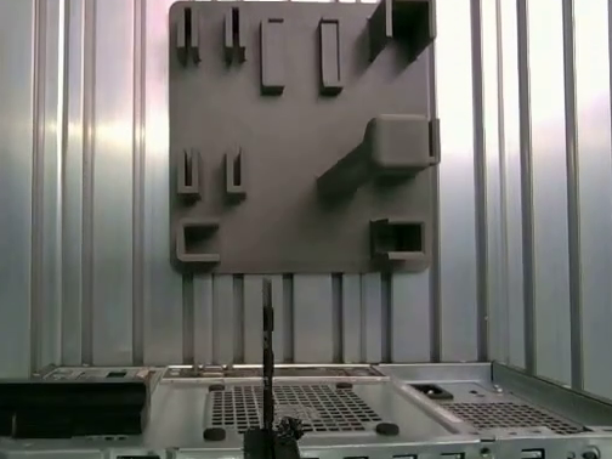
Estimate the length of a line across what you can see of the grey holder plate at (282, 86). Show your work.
Actual size: about 21.5 cm
Edge pixels: (301, 4), (306, 272)
Apparent size = sqrt((306 - 301)^2 + (272 - 4)^2) = 268 px
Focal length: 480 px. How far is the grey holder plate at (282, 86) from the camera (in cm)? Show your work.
Distance = focal length * actual size / apparent size = 480 * 21.5 / 268 = 38.5 cm
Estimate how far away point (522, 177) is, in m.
0.395
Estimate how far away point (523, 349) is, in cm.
39.0
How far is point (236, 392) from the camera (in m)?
0.301
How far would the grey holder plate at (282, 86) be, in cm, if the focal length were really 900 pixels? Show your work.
Distance = focal length * actual size / apparent size = 900 * 21.5 / 268 = 72.2 cm
